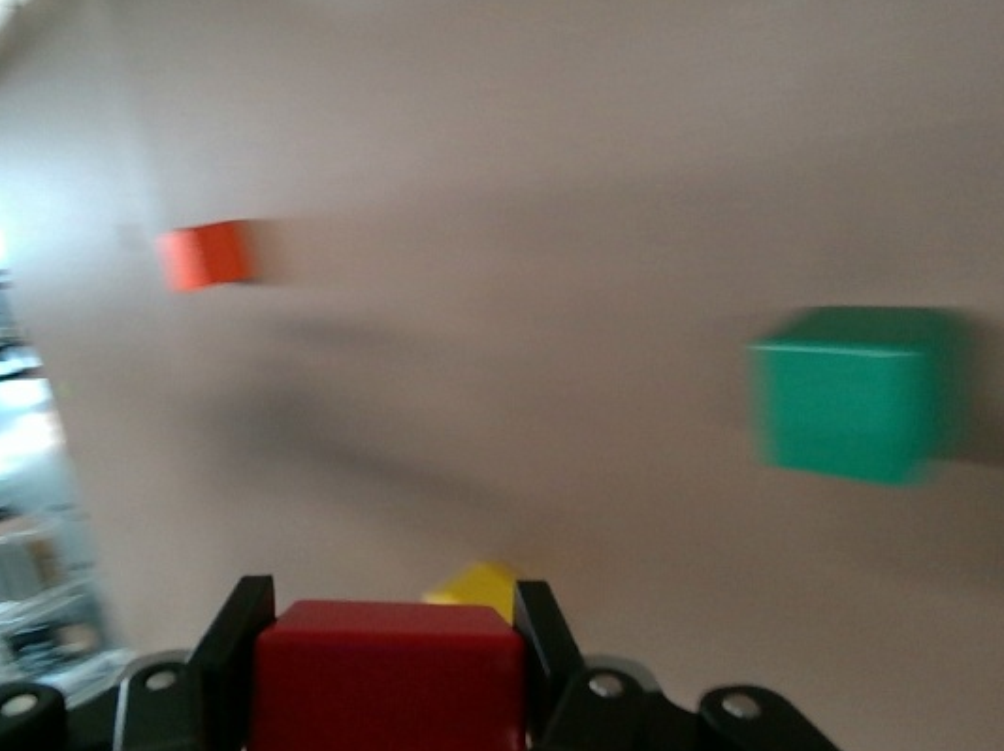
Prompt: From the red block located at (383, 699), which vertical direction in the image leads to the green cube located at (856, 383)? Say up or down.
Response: up

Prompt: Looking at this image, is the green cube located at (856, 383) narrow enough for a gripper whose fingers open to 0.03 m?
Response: nope

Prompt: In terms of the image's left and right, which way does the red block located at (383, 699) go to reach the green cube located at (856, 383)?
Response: right

